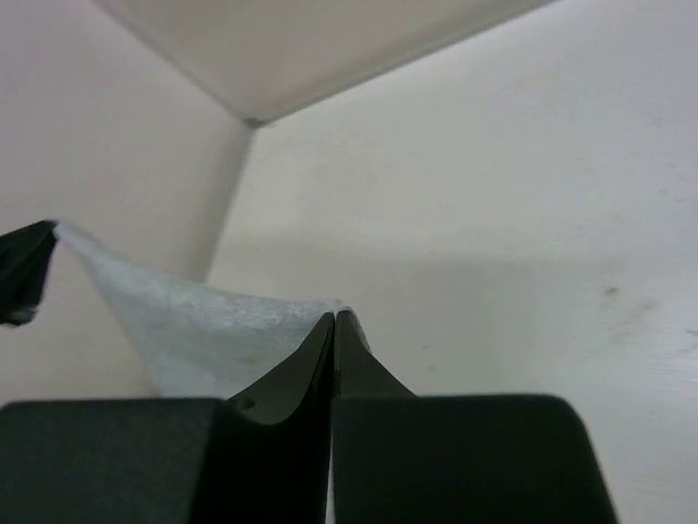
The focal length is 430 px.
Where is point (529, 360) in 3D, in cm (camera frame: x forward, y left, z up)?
(42.4, -17.7, -9.4)

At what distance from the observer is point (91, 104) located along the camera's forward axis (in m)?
0.781

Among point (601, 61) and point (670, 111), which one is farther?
point (601, 61)

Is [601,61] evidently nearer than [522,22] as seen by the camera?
Yes

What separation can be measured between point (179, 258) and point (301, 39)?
497 millimetres

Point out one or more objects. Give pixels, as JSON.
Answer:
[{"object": "pale cloth", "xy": [208, 329]}]

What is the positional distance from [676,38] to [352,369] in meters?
0.573

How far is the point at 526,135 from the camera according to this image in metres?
0.529

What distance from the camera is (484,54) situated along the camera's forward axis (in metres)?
0.631

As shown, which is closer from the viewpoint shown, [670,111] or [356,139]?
[670,111]

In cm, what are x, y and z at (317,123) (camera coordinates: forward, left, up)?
(84.4, 6.5, 28.0)

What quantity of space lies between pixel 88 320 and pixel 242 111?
58.5 centimetres

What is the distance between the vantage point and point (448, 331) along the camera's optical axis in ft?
1.611

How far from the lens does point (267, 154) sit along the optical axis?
91.9 cm

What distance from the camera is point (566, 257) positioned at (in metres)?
0.440

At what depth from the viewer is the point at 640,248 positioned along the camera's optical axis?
400mm

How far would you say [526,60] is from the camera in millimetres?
577

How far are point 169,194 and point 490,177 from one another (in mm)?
660
